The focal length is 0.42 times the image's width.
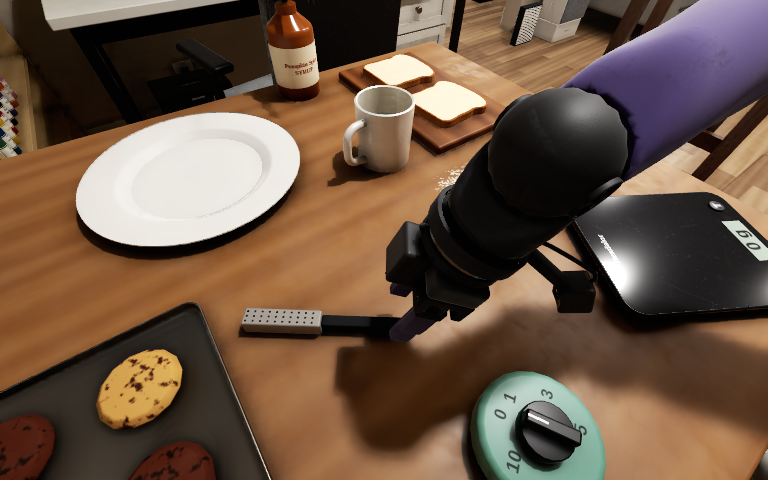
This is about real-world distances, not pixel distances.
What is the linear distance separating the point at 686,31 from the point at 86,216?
55.3 cm

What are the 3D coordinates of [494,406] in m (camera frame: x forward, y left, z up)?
(0.269, -0.087, -0.131)

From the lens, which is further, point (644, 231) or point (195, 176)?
point (195, 176)

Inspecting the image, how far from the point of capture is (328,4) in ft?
2.620

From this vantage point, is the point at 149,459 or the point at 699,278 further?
the point at 699,278

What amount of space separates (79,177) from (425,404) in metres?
0.543

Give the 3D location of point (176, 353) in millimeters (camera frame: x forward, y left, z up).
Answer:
(318, 193, -106)

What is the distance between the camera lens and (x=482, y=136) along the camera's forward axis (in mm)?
561

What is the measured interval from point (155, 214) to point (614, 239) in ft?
1.823

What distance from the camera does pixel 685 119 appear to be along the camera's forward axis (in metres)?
0.154

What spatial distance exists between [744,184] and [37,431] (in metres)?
2.503

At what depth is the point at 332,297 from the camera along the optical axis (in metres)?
0.362

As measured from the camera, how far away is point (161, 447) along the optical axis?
0.263 metres

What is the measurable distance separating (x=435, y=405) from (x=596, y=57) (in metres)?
3.166

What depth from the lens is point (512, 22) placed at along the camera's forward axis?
281.8cm

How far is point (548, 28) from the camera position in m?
2.697

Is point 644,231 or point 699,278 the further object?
point 644,231

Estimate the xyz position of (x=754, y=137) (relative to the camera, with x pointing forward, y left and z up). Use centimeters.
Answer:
(193.6, -210.0, 58.1)

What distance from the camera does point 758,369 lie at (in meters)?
0.323

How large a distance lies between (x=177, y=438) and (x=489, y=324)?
11.49 inches

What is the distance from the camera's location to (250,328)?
0.328m

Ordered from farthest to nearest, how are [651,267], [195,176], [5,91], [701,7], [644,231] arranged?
[5,91] > [195,176] > [644,231] > [651,267] > [701,7]

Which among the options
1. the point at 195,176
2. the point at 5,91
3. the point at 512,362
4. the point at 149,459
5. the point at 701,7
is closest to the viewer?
the point at 701,7
